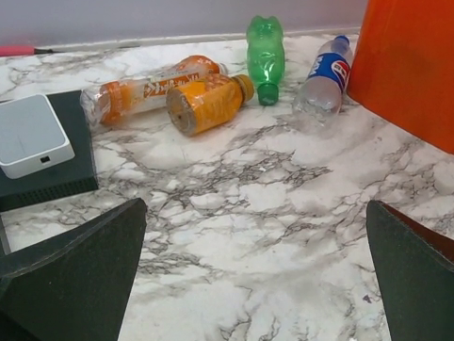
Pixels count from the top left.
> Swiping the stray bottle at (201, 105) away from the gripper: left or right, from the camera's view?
left
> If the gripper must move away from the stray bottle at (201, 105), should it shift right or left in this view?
right
